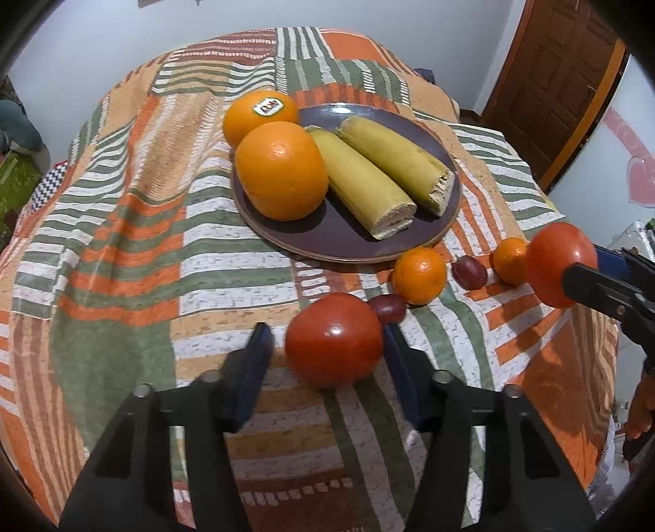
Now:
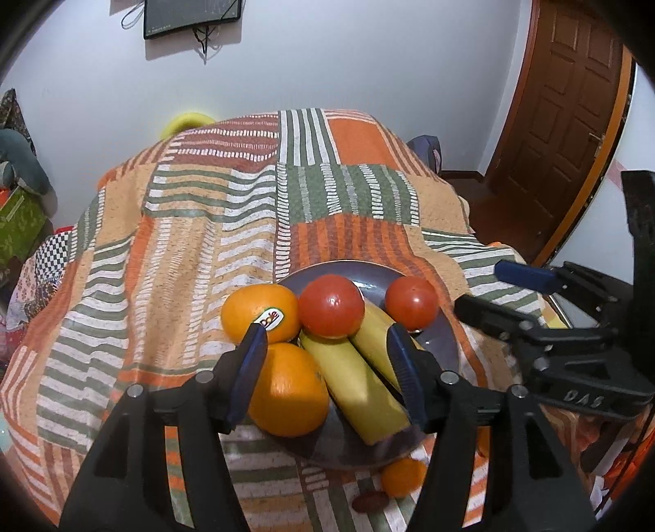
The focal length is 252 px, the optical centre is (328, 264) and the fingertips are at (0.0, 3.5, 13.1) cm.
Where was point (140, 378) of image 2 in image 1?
[131, 203]
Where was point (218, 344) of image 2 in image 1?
[217, 159]
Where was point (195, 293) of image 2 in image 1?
[196, 142]
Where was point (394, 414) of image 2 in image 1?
[397, 190]
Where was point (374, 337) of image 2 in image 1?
[370, 133]
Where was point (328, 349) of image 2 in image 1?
[327, 136]
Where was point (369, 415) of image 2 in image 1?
[370, 188]
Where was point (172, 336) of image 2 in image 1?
[171, 172]
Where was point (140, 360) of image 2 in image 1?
[134, 186]
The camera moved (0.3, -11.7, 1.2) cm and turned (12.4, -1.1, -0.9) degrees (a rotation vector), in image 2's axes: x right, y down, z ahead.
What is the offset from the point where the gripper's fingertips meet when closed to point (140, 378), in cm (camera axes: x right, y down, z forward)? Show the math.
Match in image 1: (131, 203)
Lens distortion: too large to triangulate
Depth by eye ≈ 15.5 cm
Right of the camera ≈ -16.3 cm
Down from the camera ≈ 9.9 cm
Offset = (right, down, depth) − fingertips = (-16.3, 9.9, 15.5) − (0.0, 3.5, 13.1) = (-16.3, 6.4, 2.4) cm
Is that point where the fingertips would close? no
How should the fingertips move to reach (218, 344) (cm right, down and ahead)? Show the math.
Match in image 1: (217, 159)
Lens distortion: too large to triangulate
Depth by eye ≈ 19.2 cm
Right of the camera ≈ -9.4 cm
Down from the camera ≈ 6.9 cm
Offset = (right, down, depth) − fingertips = (-9.4, 6.9, 19.2) − (0.0, 3.5, 13.1) = (-9.4, 3.4, 6.1) cm
Is that point where the fingertips would close? no
